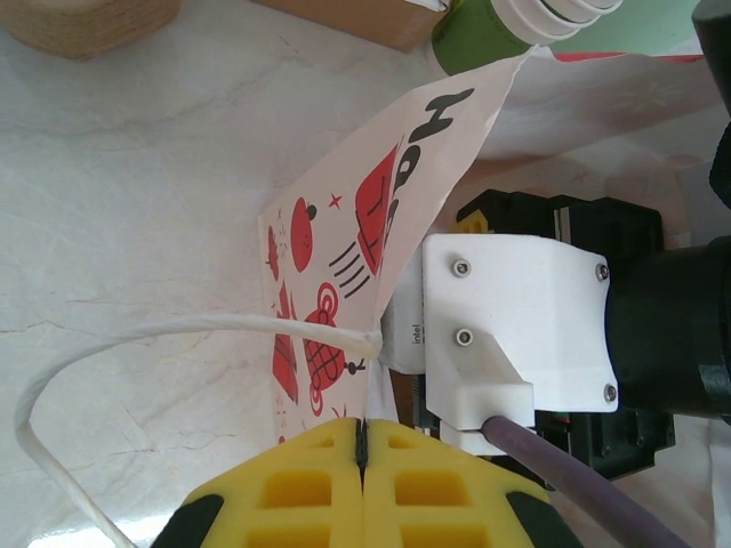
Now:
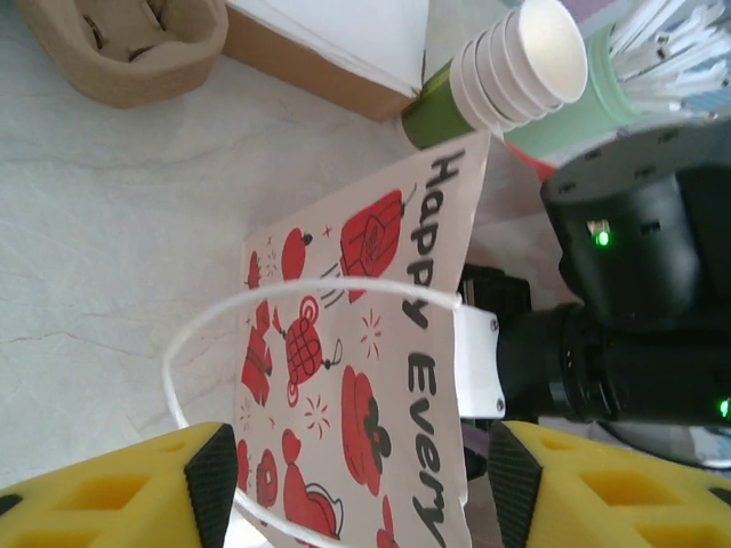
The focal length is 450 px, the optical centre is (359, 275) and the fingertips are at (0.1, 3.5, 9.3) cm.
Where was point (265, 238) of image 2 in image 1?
[276, 209]
